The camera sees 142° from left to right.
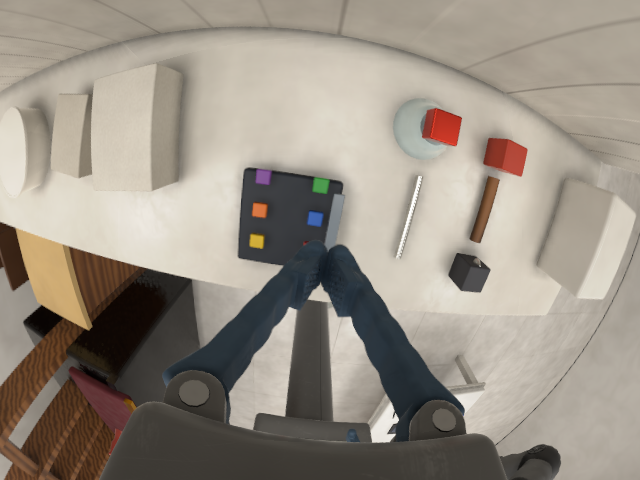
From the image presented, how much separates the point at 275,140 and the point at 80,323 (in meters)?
1.204

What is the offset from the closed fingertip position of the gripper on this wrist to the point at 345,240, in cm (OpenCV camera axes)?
(4.7, -1.4, 33.0)

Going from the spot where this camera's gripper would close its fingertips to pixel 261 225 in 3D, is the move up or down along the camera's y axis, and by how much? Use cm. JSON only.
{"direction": "up", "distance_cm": 4.2}

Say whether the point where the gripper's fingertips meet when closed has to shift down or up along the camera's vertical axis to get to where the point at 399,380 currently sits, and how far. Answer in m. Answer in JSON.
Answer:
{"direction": "down", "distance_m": 0.040}

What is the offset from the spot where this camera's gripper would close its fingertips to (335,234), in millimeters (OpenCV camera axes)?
(25, -25, 291)

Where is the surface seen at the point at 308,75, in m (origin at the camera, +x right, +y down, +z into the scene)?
(-0.020, -0.290, 0.390)

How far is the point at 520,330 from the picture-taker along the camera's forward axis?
1.850 metres

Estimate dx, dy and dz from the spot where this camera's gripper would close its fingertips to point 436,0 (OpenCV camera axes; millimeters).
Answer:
(131, -291, 6)

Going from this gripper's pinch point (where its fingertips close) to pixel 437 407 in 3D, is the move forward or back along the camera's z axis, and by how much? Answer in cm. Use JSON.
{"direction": "back", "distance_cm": 11.0}

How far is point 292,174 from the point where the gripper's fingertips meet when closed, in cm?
29.6

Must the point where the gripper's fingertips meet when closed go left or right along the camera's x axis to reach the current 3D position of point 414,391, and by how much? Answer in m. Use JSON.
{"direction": "right", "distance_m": 0.031}

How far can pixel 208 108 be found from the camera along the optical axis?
407 millimetres

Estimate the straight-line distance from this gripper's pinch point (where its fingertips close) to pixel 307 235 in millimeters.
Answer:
301

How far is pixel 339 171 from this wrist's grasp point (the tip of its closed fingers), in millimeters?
315

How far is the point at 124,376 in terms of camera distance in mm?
791

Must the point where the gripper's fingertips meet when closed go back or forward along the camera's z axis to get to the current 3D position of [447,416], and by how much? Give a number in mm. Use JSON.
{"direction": "back", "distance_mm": 114}

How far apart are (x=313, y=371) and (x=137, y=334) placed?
0.925m

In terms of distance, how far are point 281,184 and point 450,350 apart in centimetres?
213.6

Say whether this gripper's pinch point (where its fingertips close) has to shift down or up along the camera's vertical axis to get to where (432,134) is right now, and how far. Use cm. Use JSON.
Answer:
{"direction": "up", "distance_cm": 17.3}

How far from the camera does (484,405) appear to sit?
234.5 centimetres
